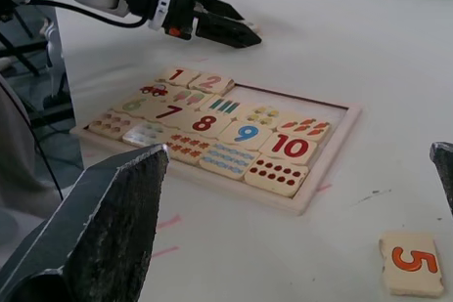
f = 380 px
Measured from the camera, what are the coordinates of the tile along x right, y up, z backward? Please use metres.
(0.073, -0.066, -0.184)

